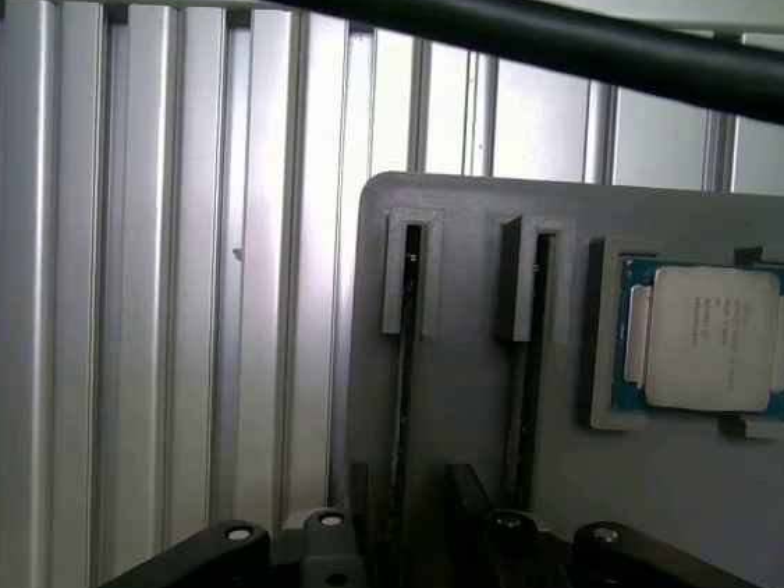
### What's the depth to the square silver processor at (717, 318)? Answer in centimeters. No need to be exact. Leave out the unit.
16

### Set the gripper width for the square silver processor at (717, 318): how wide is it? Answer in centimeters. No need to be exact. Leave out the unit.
4

